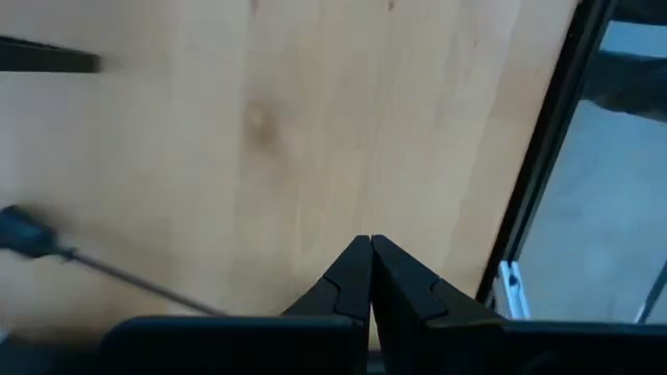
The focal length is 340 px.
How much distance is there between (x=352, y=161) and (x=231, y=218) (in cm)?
10.2

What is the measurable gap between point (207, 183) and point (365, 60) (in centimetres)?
14.2

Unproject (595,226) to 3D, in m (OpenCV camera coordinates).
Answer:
(1.112, 0.153, 1.434)

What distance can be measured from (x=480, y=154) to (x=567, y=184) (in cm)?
132.1

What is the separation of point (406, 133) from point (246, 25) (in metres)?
0.14

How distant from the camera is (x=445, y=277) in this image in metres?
0.32

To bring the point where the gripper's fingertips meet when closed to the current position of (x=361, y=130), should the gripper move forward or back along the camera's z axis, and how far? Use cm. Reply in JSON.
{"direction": "forward", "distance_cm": 14.3}

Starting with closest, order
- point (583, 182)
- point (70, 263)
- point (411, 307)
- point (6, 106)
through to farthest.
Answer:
point (411, 307) → point (6, 106) → point (70, 263) → point (583, 182)

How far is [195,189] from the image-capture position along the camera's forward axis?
0.24 metres

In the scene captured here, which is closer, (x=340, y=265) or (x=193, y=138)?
(x=340, y=265)

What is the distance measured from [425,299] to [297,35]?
20.4 centimetres

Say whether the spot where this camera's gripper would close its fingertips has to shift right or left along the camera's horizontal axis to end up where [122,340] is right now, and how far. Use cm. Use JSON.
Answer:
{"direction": "left", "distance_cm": 3.3}

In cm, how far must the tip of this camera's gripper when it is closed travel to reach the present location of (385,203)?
17.0

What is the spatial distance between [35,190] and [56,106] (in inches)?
2.37

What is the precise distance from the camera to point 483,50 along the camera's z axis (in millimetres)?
249

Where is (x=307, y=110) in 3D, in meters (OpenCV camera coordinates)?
(-0.020, -0.057, 0.240)

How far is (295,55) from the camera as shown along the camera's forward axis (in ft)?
0.74

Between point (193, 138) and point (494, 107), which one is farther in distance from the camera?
point (494, 107)

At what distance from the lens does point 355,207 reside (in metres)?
0.27

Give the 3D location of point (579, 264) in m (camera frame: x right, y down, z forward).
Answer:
(1.088, 0.327, 1.494)

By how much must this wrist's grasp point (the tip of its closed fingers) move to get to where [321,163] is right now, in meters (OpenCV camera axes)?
(-0.022, -0.040, 0.145)

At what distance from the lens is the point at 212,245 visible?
0.856 ft

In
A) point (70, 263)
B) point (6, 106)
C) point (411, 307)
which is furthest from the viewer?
point (70, 263)

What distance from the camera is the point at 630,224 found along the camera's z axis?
4.805ft

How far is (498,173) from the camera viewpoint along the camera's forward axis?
288 millimetres

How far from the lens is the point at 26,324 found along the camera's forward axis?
10.03 inches

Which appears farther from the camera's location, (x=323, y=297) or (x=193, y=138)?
(x=193, y=138)
